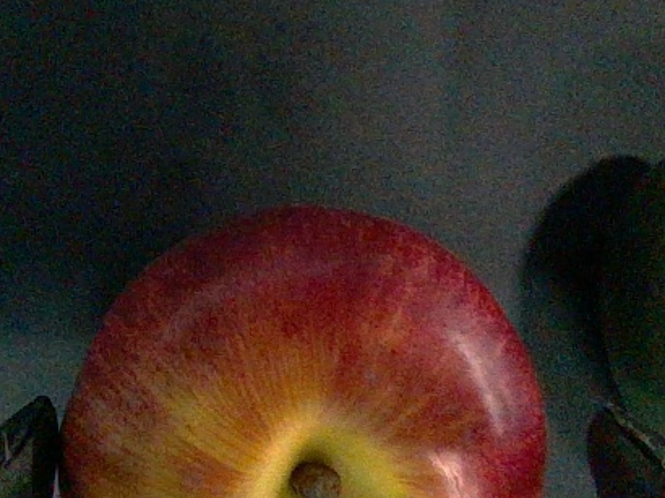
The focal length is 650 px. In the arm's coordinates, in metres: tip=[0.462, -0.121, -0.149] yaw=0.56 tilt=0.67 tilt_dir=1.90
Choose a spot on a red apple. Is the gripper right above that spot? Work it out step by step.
Red apple: pixel (302, 437)
Going straight down, the gripper lands at: (319, 425)
Error right in the image ≈ -0.006 m
Error up in the image ≈ -0.001 m
Image right, in the arm's axes = (cos(yaw), sin(yaw)) = (cos(0.56), sin(0.56)) = (0.847, 0.531)
Image up, in the arm's axes = (-sin(yaw), cos(yaw)) = (-0.531, 0.847)
Move = error right * image right + error up * image up = -0.006 * (0.847, 0.531) + (-0.001) * (-0.531, 0.847) = (-0.005, -0.004) m
New position = tip + move = (0.462, -0.121) + (-0.005, -0.004) = (0.457, -0.125) m
Length of the move = sqrt((-0.005)^2 + (-0.004)^2) = 0.006 m
Lined up (within 0.02 m)? 0.006 < 0.02, so yes
